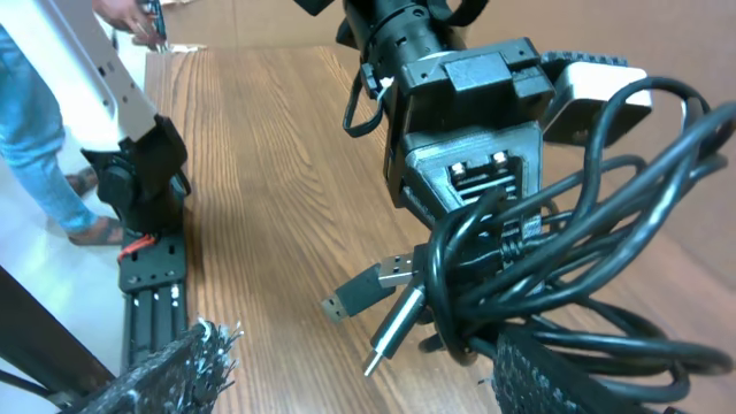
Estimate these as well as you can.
What's the depth to the spot at pixel (251, 73)? Report lengths in centimeters. Answer in JSON.
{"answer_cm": 83.3}

What's the depth to the spot at pixel (566, 30)? Report lengths in centimeters. Answer in JSON.
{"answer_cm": 75.6}

What's the depth to the spot at pixel (637, 311)? Report lengths in centimeters. Answer in JSON.
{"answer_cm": 50.9}

What's the depth to the spot at pixel (735, 215)? Report lengths in centimeters. Answer in JSON.
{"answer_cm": 54.5}

